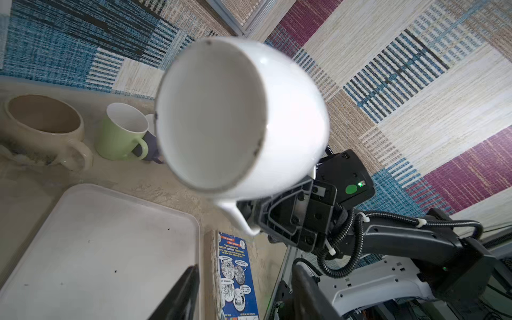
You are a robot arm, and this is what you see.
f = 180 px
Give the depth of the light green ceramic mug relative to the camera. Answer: Maybe 363 mm.
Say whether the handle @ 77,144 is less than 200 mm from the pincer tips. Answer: no
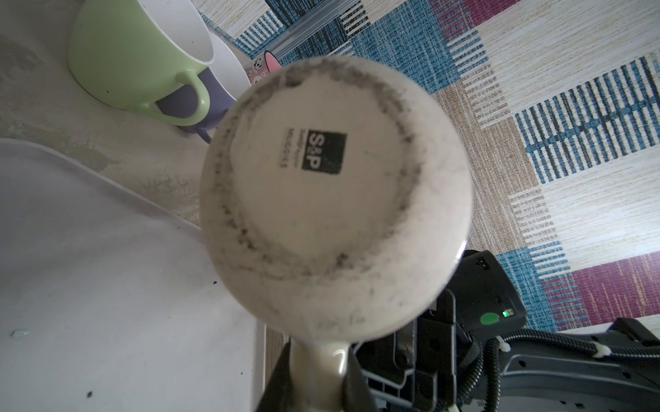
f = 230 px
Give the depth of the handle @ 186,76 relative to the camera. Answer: Maybe 204 mm.
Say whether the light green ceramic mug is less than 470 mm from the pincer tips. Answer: yes
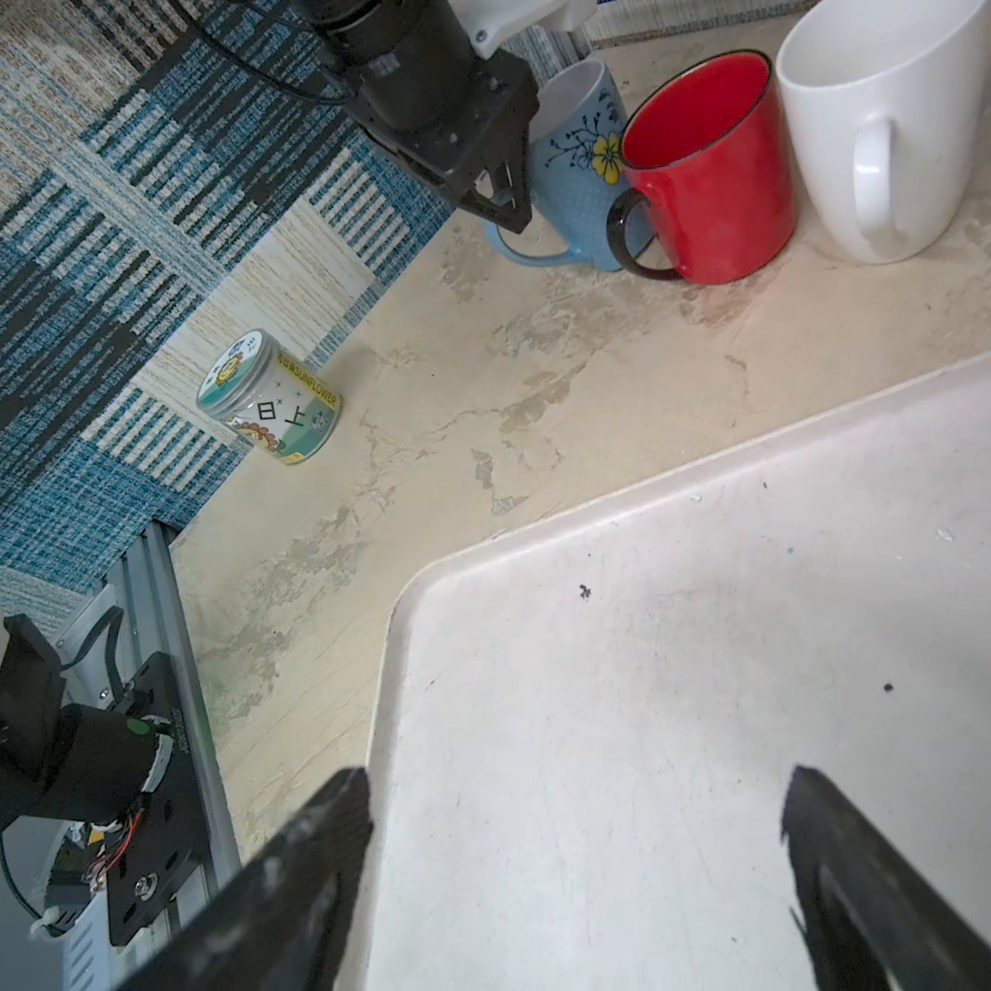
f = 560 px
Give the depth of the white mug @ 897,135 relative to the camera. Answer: Maybe 231 mm.
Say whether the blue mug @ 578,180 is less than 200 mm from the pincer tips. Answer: no
